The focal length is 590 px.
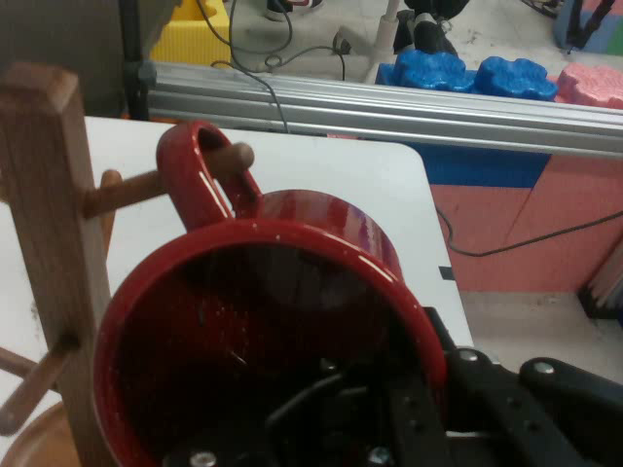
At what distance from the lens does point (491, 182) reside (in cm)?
110.5

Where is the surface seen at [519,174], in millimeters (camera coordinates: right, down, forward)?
(385, -108, 1101)

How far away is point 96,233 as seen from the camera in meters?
0.255

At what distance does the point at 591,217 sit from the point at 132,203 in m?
1.174

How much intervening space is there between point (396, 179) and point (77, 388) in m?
0.470

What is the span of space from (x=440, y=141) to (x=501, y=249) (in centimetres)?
36.4

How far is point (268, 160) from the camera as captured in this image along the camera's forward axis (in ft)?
2.246

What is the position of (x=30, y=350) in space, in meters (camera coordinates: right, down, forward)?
(-0.222, 0.093, 0.469)

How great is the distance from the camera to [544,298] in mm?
1367

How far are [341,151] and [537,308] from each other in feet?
2.742

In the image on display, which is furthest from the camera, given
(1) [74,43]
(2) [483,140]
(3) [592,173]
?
(3) [592,173]

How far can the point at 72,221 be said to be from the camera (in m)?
0.231

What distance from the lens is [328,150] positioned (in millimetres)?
712

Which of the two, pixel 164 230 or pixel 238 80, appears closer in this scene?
pixel 164 230

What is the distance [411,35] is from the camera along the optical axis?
1.838 meters

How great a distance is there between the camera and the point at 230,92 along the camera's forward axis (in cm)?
86.5

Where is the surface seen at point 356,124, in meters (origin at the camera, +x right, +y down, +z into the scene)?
(0.068, -0.167, 0.901)

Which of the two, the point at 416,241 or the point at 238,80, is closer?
the point at 416,241

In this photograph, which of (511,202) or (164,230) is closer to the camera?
(164,230)

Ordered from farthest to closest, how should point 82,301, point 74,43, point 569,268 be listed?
point 569,268 > point 74,43 > point 82,301

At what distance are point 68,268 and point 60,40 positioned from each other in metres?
0.660

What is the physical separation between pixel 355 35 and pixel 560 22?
0.913 meters

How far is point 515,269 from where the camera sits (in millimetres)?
1306
